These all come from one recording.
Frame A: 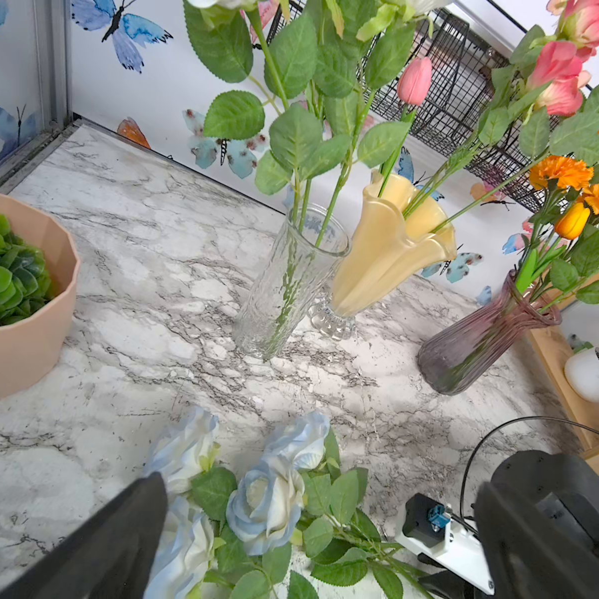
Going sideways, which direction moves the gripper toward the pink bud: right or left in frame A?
right
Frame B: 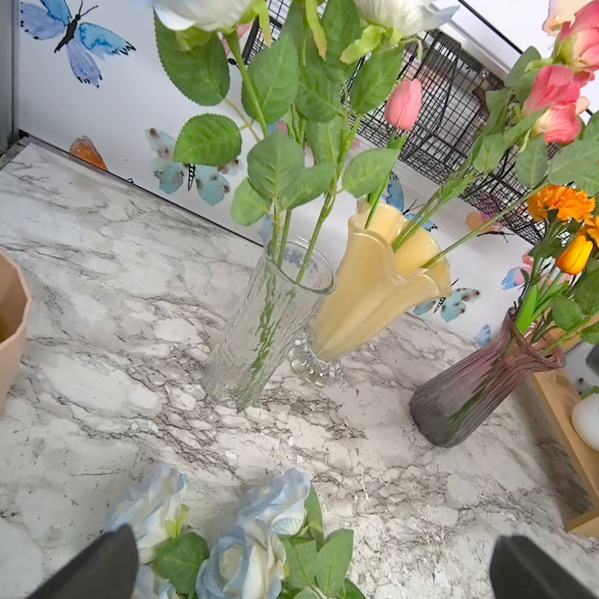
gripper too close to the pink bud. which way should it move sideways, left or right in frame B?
left
